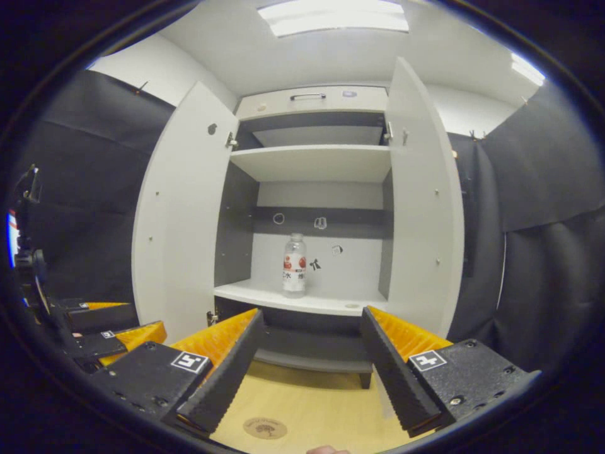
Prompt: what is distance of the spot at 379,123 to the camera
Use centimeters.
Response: The depth is 54.1 cm.

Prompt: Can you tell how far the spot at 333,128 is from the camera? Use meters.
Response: 0.611 m from the camera.

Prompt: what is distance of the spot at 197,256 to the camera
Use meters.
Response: It's about 0.462 m away.

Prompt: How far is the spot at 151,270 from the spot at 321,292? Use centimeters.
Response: Close to 53.3 cm.

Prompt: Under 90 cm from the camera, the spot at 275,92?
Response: Yes.

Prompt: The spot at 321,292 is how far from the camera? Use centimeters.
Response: Looks like 66.2 cm.

